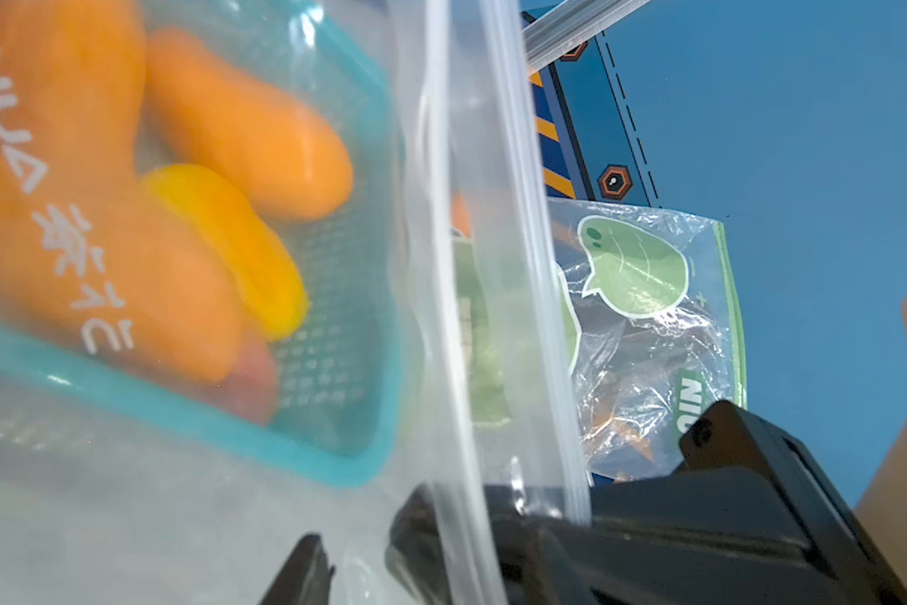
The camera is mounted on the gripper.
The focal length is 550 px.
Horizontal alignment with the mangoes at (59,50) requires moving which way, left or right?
Left.
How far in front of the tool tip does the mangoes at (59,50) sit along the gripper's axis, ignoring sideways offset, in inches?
8.7 in.
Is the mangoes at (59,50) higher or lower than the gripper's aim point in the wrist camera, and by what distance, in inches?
1.9 in up.
